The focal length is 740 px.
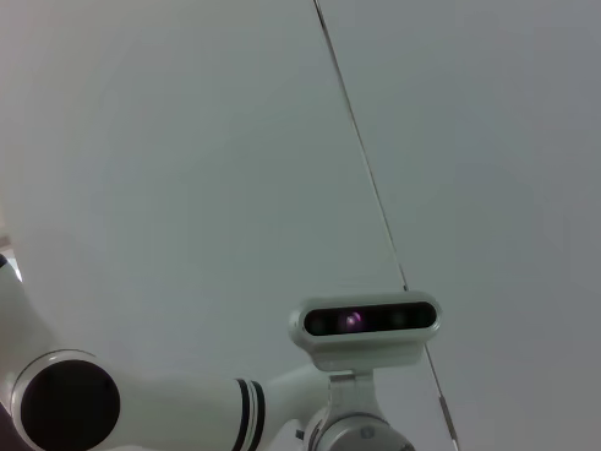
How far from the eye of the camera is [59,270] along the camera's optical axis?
0.825 meters

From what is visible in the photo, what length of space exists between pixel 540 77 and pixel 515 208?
0.458 ft

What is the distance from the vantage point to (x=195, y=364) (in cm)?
80.5

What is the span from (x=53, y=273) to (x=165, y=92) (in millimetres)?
236

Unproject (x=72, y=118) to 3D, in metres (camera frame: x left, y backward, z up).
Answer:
(0.251, -0.828, 0.118)

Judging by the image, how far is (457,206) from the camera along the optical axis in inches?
31.05

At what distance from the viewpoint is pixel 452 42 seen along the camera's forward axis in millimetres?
795

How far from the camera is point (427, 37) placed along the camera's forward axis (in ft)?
2.615

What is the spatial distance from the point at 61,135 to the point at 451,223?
43.7 centimetres

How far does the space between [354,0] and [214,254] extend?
1.023 ft

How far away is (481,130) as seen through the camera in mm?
789

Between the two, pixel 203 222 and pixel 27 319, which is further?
pixel 203 222

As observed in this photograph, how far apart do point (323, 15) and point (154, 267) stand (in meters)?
0.329

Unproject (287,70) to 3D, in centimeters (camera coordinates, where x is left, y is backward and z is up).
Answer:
(1.5, -80.9, 16.8)

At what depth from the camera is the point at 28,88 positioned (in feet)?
2.738

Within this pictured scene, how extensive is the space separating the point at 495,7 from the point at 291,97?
23.3cm

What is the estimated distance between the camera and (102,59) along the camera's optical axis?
82.7cm

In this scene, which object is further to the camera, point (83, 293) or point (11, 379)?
point (83, 293)

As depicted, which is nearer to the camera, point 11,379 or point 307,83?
point 11,379

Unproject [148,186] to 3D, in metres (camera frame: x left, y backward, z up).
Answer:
(0.167, -0.819, 0.042)

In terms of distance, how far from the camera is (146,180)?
2.688 feet
